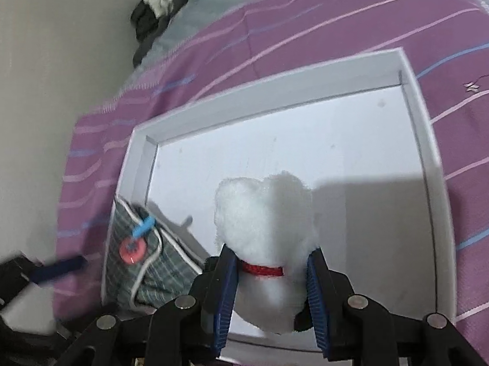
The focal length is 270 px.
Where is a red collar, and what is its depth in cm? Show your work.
Location: (257, 270)
Endpoints: (241, 266), (283, 273)
Span in pixels = sqrt((283 - 241)**2 + (273 - 266)**2) = 43 px
Physical span ~ 1.7 cm
Distance from the camera = focal length * physical span / span in pixels = 270 * 1.7 / 43 = 10.7 cm
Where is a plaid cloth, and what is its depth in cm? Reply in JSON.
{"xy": [167, 277], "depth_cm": 17.9}
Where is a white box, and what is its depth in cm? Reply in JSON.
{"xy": [347, 124], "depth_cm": 19.3}
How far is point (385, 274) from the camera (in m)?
0.142
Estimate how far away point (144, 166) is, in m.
0.273
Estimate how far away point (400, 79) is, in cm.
17.6
